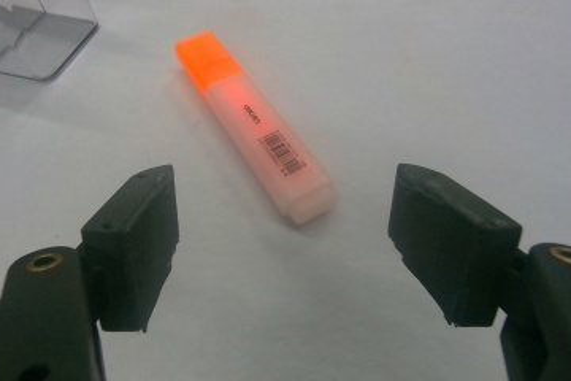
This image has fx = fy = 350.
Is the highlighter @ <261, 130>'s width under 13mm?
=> No
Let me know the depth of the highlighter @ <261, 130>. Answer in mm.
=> 152mm
